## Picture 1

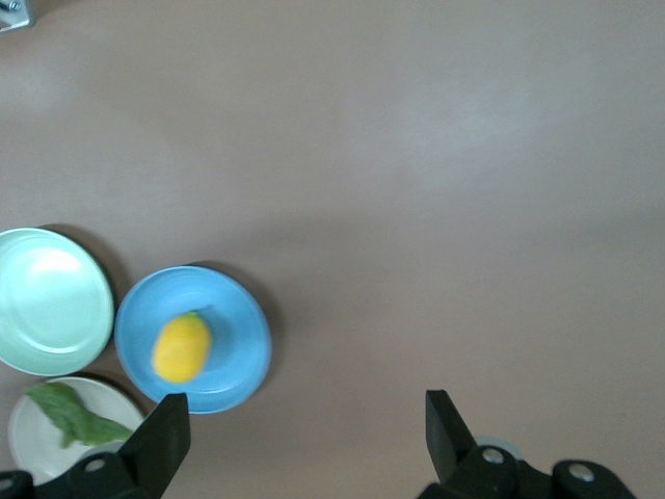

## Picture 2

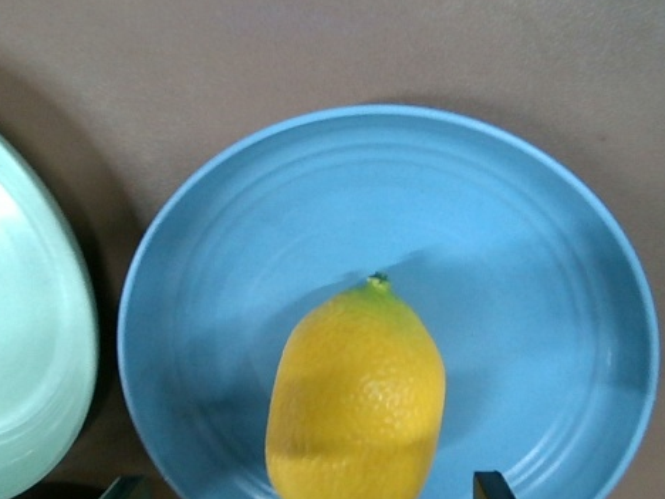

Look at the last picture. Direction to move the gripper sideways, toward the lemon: right.
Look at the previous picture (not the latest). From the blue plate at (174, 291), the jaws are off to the right as seen in the photo.
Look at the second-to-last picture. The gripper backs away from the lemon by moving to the right.
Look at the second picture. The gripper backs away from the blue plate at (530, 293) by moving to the left.
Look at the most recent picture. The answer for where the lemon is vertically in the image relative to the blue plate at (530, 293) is down.
